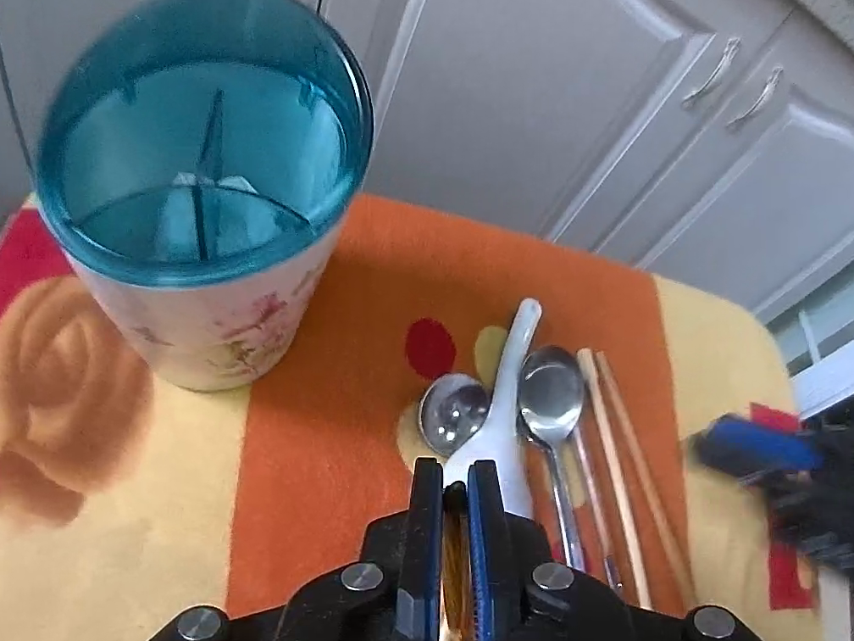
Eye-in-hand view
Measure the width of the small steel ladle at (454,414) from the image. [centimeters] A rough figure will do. The small steel ladle at (454,414) has a width of 4 centimeters.
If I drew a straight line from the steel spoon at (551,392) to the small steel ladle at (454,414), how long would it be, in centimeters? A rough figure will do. The actual distance between the steel spoon at (551,392) and the small steel ladle at (454,414) is close to 6 centimeters.
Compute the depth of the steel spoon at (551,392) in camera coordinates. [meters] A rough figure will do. Looking through the camera, the steel spoon at (551,392) is about 0.27 meters away.
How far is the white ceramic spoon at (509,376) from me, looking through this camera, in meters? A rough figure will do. In camera coordinates, the white ceramic spoon at (509,376) has a depth of 0.27 meters.
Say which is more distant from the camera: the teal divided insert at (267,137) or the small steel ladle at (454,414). Comparing the small steel ladle at (454,414) and the teal divided insert at (267,137), the more distant object is the small steel ladle.
